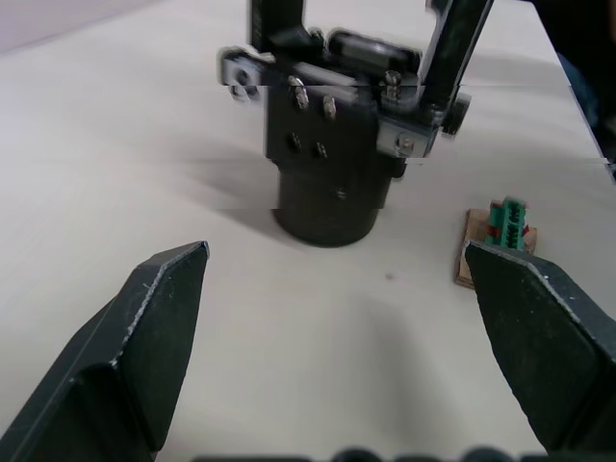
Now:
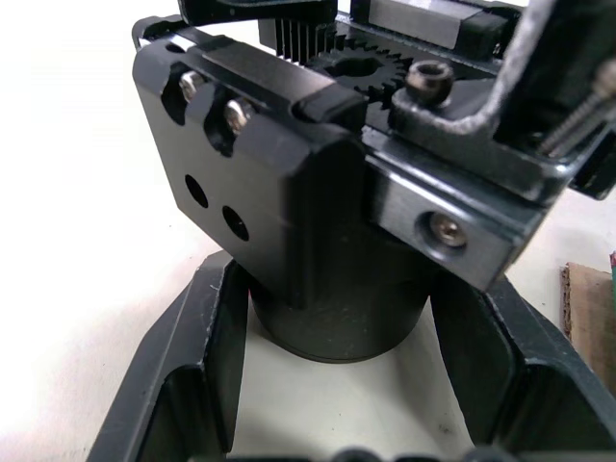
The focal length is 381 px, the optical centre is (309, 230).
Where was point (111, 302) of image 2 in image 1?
[199, 216]
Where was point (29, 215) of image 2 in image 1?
[136, 168]
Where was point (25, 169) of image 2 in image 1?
[125, 142]
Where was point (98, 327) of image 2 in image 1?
[194, 227]
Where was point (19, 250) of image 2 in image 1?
[135, 187]
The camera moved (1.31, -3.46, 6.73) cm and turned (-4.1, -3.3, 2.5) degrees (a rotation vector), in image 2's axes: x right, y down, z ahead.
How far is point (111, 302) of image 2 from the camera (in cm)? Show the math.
In image 1: (199, 216)
Lens distortion: small
Without the rotation = (199, 216) rotated by (4.1, 3.3, -2.5) degrees = (221, 193)
Shift in x = 221 - 111 = 110 px
Pixels from centre = 221 - 309 = -88 px
Depth = (focal length · move right - pixels from centre · move ahead) / shift = (381 · 1.31 - (-88) · 6.73) / 110 = (499.11 - (-592.24)) / 110 = 1091.35 / 110 = 9.9 cm
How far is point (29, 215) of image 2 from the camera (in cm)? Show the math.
In image 1: (136, 168)
Lens distortion: too large to triangulate
Estimated depth ≈ 11.7 cm
